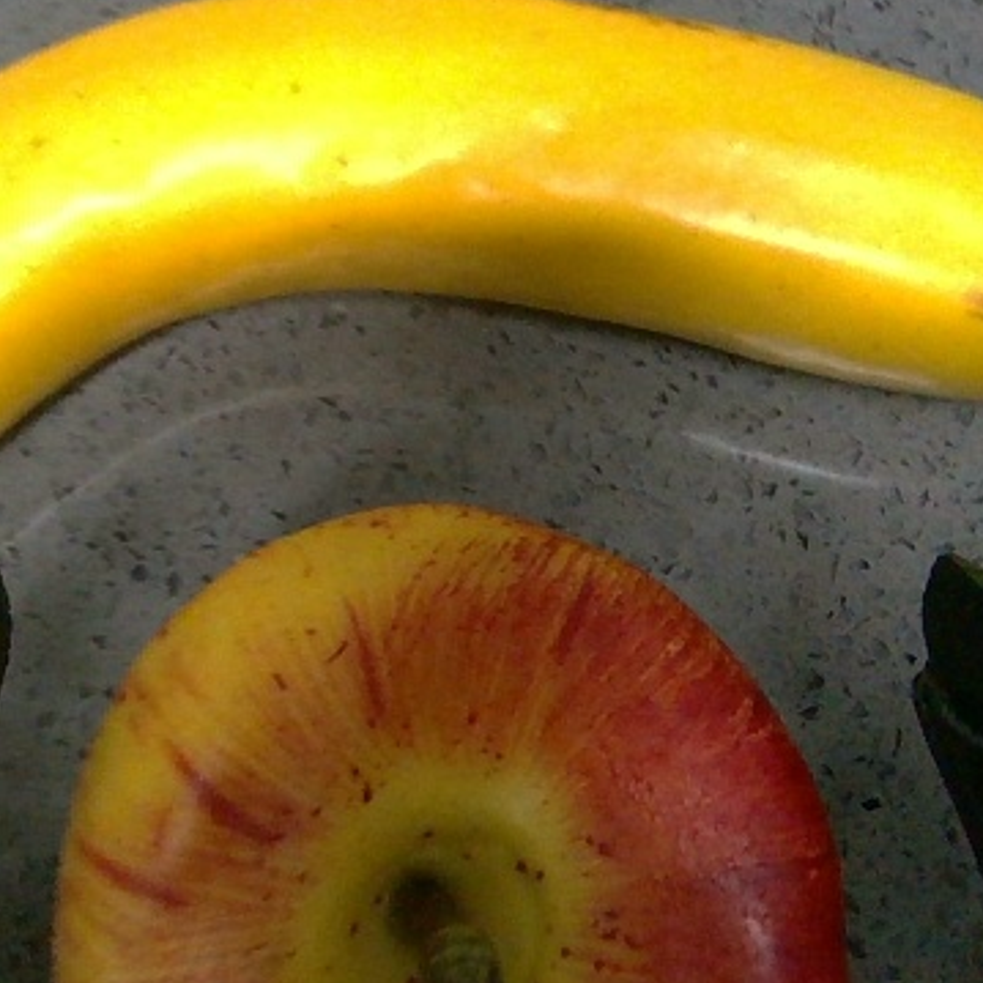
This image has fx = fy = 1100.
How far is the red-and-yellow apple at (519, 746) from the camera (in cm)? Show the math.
Actual size ≈ 5.5 cm
Edges: (94, 746), (795, 746)
Size in the image = 795 − 94 = 701 px
Depth = focal length × actual size / size in the image = 1100 × 5.5 / 701 = 8.6 cm
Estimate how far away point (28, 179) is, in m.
0.140
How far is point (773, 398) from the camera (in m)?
0.156
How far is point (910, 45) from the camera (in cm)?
17.8
